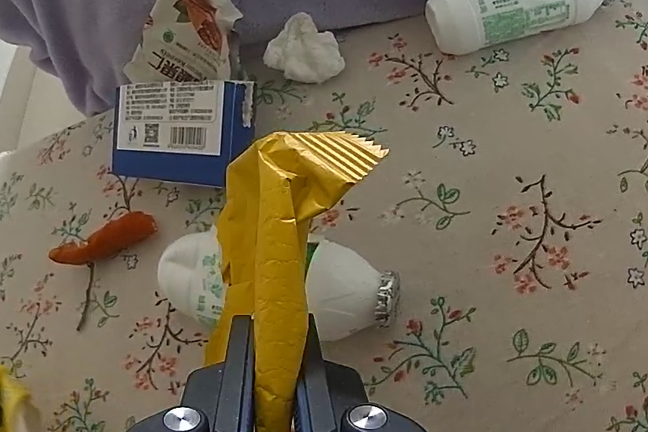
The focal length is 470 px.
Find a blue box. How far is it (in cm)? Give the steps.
Pixel: (176, 131)
Opposite edges: (181, 182), (185, 82)
Span in pixels = sqrt((185 - 181)^2 + (182 - 82)^2) = 100 px
Physical span: about 5.6 cm
Distance = focal length * physical span / span in pixels = 470 * 5.6 / 100 = 26.3 cm
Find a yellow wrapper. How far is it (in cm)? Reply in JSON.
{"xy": [289, 179], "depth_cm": 10.2}
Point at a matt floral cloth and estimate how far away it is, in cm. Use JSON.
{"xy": [557, 206], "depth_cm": 18.9}
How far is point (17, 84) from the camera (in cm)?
104.8
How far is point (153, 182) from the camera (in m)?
0.294
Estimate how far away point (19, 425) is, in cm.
19.5
